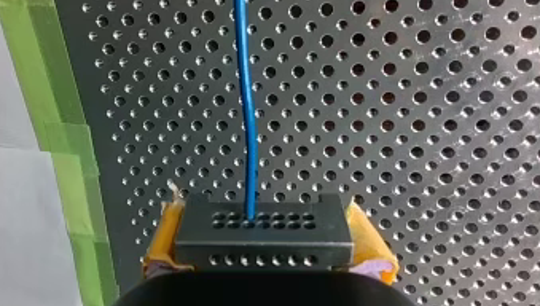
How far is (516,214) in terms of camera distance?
1.133 feet

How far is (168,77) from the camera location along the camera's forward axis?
0.355 meters

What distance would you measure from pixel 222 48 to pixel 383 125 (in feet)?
0.409

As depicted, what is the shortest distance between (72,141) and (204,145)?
0.114 m

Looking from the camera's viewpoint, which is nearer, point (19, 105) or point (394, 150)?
point (394, 150)

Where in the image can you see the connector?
(263, 227)

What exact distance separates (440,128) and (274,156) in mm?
118

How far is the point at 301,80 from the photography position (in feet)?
1.093

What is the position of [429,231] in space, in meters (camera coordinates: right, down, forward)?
(0.119, 0.059, 0.365)

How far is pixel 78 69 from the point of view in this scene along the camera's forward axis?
1.189 feet

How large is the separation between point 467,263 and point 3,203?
40.6cm

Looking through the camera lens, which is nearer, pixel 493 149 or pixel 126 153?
pixel 493 149

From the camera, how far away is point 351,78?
326 millimetres

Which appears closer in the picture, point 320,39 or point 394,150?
point 320,39

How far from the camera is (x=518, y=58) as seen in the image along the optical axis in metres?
0.301

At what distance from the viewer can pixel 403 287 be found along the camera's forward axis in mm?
390

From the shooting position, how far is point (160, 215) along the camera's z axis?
1.331 feet

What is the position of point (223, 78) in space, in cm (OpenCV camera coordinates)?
(-3.3, -5.3, 34.3)
